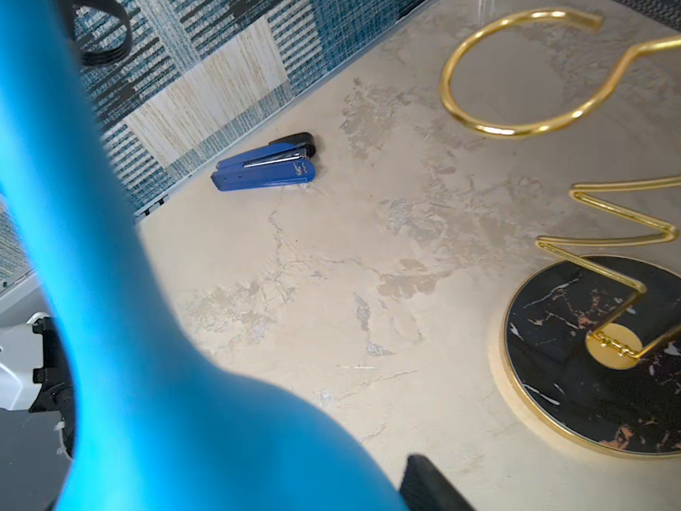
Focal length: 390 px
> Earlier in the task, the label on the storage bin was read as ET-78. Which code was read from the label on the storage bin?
ET-78
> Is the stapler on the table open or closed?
The stapler is closed.
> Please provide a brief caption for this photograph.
Stapler and wire stand on a tabletop
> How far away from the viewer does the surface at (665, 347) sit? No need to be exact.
14 inches
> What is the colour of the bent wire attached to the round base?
The bent wire is gold.
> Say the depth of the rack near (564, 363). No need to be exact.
15 inches
